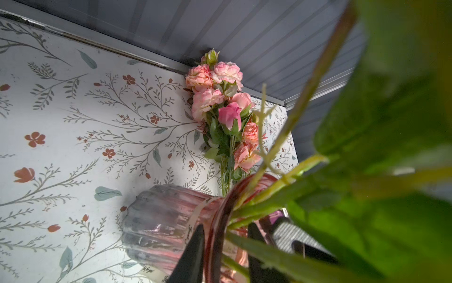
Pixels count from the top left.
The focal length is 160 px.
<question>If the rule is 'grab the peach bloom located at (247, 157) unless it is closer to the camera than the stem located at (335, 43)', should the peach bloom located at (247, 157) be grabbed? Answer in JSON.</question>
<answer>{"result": "yes"}</answer>
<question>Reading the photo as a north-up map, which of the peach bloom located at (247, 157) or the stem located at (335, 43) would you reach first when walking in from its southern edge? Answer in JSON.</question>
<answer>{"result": "the peach bloom"}</answer>
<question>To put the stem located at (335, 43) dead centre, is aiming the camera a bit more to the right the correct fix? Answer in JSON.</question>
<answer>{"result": "yes"}</answer>
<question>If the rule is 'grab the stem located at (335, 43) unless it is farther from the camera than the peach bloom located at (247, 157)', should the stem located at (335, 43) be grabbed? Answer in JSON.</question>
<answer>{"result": "yes"}</answer>
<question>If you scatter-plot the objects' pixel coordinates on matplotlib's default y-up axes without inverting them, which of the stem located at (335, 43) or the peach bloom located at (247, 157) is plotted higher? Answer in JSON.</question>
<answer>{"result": "the peach bloom"}</answer>
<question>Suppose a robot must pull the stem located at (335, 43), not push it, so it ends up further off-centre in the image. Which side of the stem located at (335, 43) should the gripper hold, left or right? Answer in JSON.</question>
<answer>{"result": "right"}</answer>
